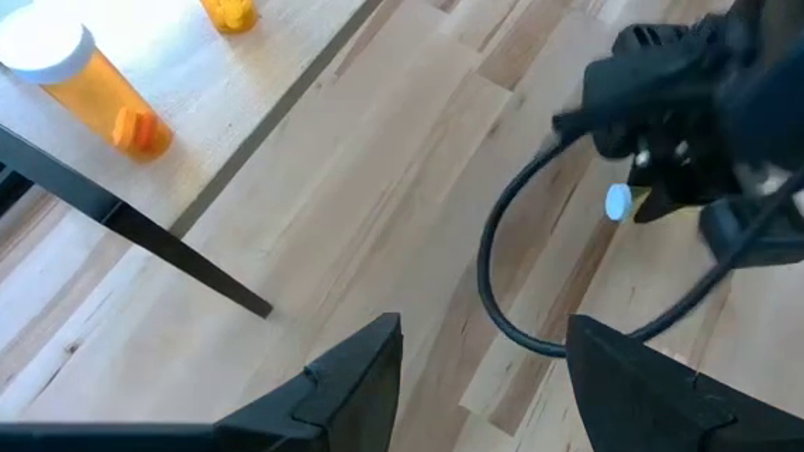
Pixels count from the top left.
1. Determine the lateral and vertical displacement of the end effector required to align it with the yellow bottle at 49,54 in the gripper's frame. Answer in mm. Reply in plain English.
To center the yellow bottle at 49,54 on the tool axis, the gripper moves 140 mm left and 67 mm up.
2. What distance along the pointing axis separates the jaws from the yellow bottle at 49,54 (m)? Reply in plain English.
Moving straight along its axis, the tool tip reaches the level of the yellow bottle at 49,54 after 0.062 m.
